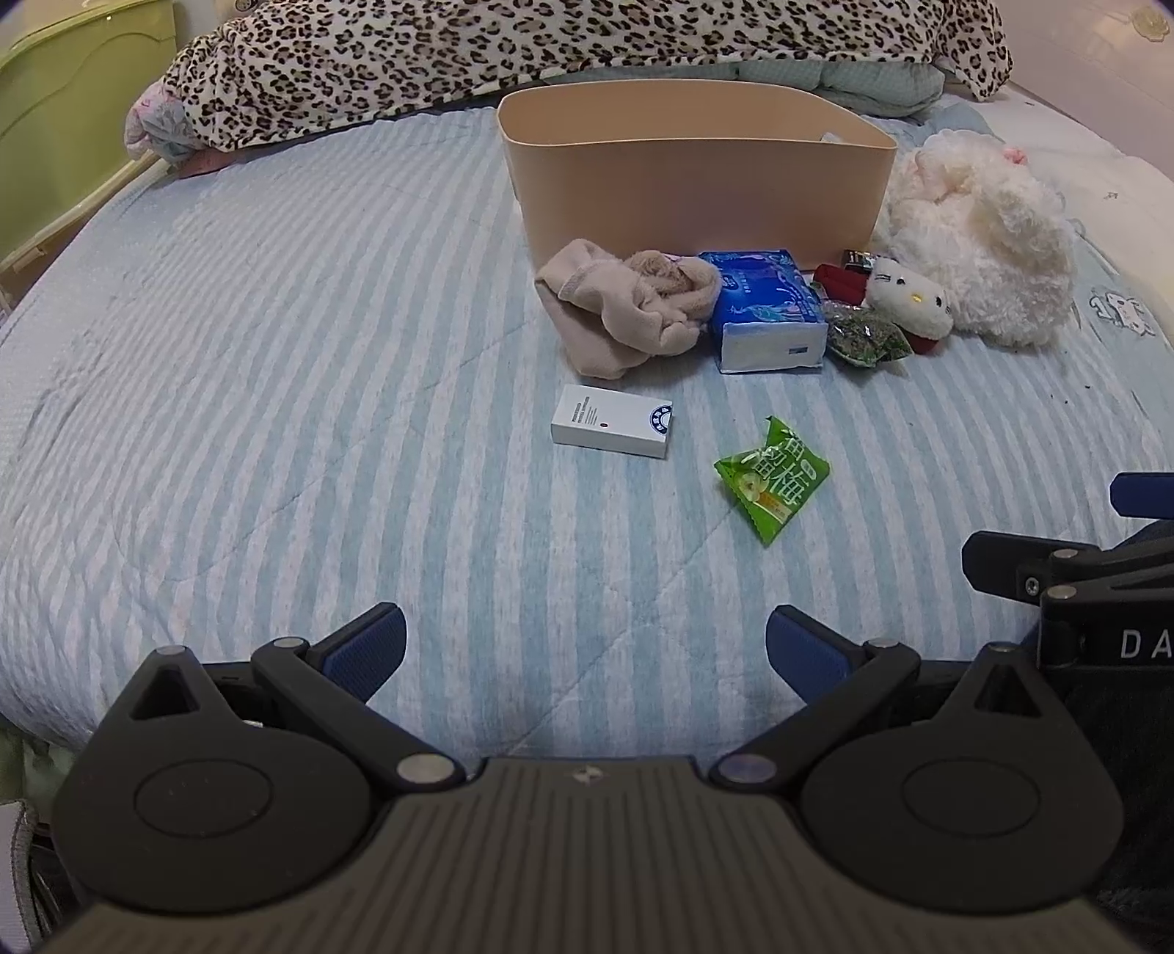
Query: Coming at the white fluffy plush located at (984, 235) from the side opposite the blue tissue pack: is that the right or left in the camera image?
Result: Right
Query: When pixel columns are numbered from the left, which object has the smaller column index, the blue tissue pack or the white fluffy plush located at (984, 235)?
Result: The blue tissue pack
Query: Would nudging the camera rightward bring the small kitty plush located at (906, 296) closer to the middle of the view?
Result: Yes
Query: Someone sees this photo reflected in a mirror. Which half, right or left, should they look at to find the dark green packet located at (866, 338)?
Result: Left
